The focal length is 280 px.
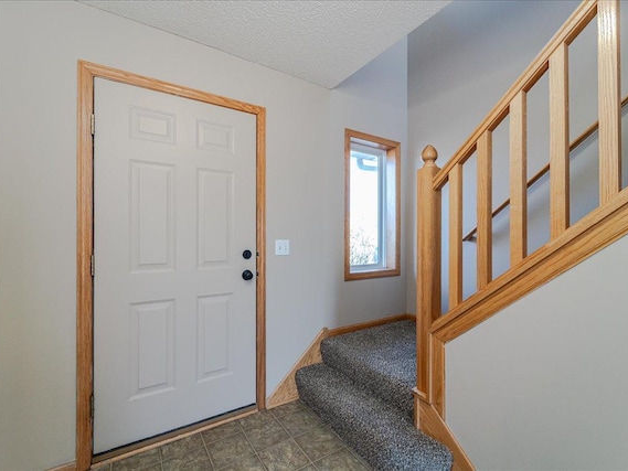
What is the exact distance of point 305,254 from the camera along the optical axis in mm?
2177

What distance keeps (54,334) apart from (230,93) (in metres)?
1.66

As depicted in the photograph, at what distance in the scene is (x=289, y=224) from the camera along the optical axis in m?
2.09

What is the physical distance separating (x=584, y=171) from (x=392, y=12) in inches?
60.7

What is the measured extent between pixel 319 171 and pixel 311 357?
145 cm

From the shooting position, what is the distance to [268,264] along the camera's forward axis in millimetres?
1994

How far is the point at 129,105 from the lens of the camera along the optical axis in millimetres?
1557

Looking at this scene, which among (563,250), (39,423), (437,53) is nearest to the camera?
(563,250)

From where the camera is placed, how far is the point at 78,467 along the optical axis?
1399mm

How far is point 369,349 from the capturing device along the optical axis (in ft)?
6.76

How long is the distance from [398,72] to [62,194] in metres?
2.92

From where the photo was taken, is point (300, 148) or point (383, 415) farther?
point (300, 148)

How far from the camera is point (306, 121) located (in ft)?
7.17

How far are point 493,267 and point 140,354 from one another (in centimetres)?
253

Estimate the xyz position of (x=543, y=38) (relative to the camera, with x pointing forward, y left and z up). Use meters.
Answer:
(2.07, -1.66, 1.43)

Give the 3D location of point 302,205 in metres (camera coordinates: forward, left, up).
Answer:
(2.16, 0.09, 0.23)

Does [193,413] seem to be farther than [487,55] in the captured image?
No

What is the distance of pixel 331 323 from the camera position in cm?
235

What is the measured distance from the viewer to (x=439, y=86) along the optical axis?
2.67m

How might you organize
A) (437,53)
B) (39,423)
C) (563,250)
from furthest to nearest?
(437,53)
(39,423)
(563,250)

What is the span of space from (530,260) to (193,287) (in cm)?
170

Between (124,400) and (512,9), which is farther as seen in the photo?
(512,9)

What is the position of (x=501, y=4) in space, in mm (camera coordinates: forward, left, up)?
(2268, -1487, 1830)
